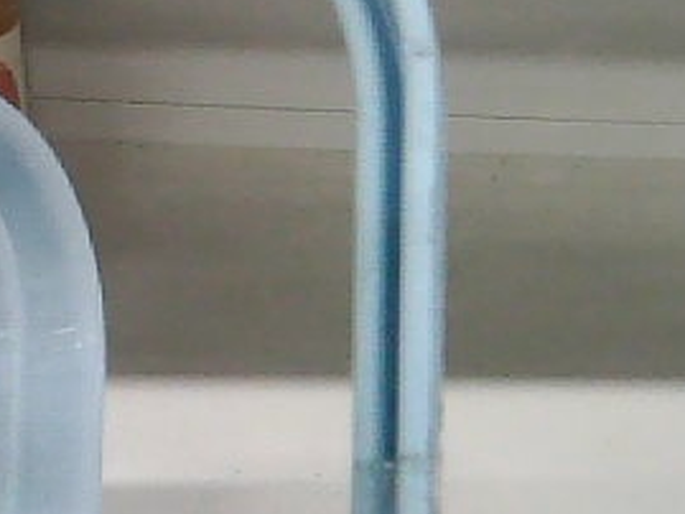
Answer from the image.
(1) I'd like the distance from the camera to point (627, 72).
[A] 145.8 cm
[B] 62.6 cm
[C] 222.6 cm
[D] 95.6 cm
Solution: B
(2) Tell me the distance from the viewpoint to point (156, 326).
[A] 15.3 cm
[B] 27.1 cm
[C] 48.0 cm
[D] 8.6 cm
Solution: C
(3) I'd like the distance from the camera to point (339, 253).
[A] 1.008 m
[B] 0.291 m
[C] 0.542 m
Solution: C
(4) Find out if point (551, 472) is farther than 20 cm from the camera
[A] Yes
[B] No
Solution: A
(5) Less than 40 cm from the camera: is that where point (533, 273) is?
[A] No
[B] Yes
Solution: A
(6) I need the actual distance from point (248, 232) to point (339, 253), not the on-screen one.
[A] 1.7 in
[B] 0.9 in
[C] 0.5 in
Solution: A
